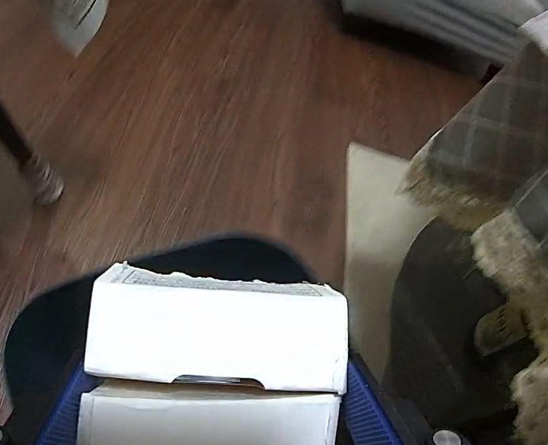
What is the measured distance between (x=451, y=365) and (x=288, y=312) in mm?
412

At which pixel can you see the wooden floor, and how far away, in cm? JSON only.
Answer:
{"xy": [219, 97], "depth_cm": 78.5}

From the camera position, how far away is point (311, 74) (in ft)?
2.962

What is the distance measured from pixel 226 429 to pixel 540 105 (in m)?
0.312

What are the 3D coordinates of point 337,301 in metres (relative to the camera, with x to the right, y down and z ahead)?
(0.019, 0.023, 0.115)

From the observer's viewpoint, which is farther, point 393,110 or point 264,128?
point 393,110

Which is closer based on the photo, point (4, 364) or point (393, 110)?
point (4, 364)

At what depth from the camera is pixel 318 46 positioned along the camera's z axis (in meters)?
0.992

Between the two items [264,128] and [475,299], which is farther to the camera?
[264,128]

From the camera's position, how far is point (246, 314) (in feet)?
0.356

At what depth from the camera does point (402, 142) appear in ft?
2.756

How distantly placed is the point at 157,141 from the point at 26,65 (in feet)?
1.407

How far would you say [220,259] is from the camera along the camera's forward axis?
29.4 centimetres

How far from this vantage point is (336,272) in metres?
0.618

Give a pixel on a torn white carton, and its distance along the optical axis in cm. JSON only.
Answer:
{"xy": [213, 376], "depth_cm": 10.0}

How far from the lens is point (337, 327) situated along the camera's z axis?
0.367ft

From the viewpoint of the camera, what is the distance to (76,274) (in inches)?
20.38

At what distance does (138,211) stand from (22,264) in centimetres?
20.0

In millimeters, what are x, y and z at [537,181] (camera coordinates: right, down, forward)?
(169, -29, 212)
